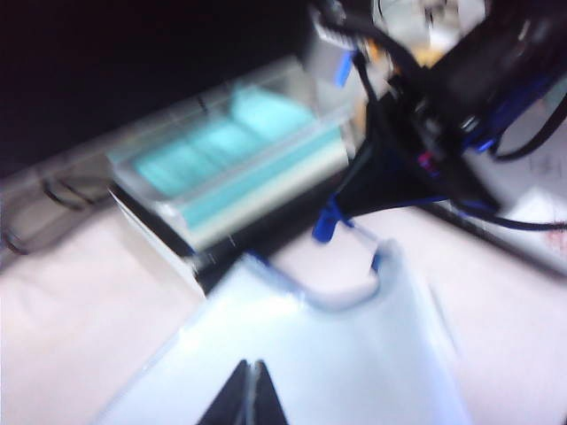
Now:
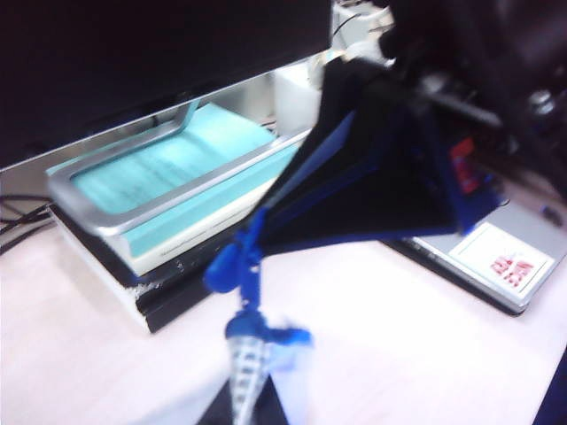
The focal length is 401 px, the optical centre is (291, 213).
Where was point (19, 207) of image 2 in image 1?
[82, 190]
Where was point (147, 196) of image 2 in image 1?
[199, 177]
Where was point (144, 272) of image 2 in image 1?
[201, 249]
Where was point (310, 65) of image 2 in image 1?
hidden
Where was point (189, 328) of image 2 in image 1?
[241, 299]
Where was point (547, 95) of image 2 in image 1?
moved
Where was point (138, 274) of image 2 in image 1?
[195, 250]
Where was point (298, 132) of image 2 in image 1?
[339, 113]
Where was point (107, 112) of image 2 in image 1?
[164, 99]
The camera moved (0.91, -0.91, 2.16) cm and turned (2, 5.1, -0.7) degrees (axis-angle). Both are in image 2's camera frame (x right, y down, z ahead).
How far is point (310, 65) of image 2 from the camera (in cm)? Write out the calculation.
Match in image 1: hidden, so can't triangulate
Depth ≈ 62.5 cm
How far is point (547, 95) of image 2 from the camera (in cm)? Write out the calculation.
Match in image 1: it moved, so can't triangulate
Depth ≈ 13.4 cm
